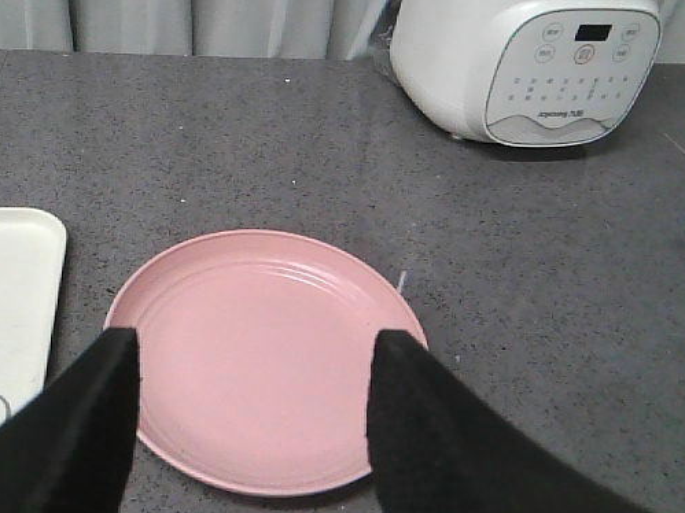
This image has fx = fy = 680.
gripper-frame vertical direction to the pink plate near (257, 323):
down
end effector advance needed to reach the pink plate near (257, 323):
29.0 centimeters
